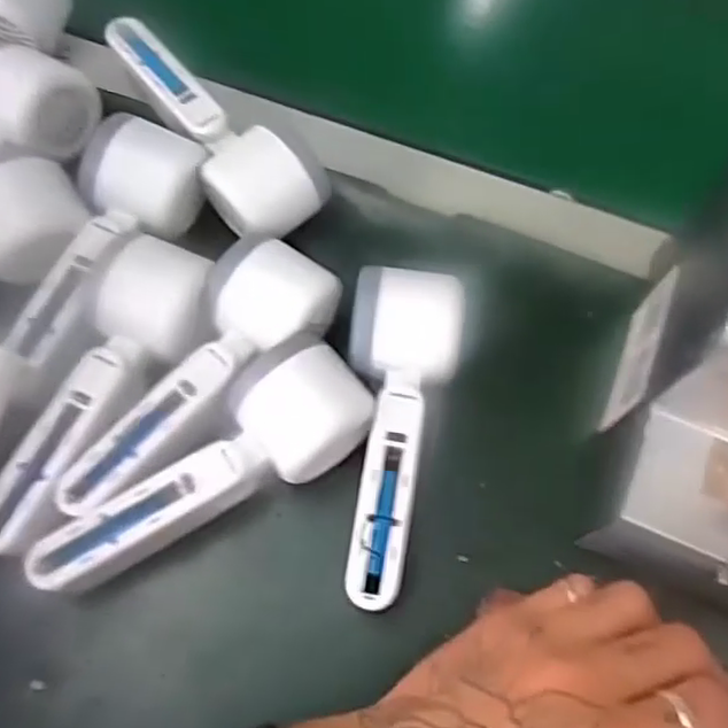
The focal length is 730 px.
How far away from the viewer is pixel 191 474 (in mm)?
344

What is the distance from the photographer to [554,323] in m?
0.424

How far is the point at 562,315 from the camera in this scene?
42.3 cm

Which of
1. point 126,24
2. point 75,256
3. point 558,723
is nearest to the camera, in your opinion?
point 558,723

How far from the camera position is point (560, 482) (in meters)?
0.404

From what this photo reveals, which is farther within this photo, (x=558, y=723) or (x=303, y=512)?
(x=303, y=512)

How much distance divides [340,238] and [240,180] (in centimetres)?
6.9

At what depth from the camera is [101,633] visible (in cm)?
35.8

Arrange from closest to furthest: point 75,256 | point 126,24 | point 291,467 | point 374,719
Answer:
point 374,719, point 291,467, point 75,256, point 126,24

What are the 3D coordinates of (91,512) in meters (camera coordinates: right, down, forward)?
(-0.123, 0.067, 0.342)

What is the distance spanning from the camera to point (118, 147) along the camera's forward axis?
387 mm

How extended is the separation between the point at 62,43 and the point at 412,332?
321 mm

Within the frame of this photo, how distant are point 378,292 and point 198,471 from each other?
121 millimetres

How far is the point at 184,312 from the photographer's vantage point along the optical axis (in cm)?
37.6

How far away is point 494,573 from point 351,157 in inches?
10.03

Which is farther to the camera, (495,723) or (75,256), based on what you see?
(75,256)

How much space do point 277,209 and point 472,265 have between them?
0.120 meters

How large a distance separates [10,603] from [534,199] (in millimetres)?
357

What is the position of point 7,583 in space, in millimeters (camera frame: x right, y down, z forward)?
(-168, 103, 359)

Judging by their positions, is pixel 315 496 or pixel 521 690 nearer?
pixel 521 690

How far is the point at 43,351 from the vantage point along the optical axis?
1.211 feet

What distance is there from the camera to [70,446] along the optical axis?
1.149 ft

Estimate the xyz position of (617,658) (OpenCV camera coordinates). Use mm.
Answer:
(94, 108, 275)
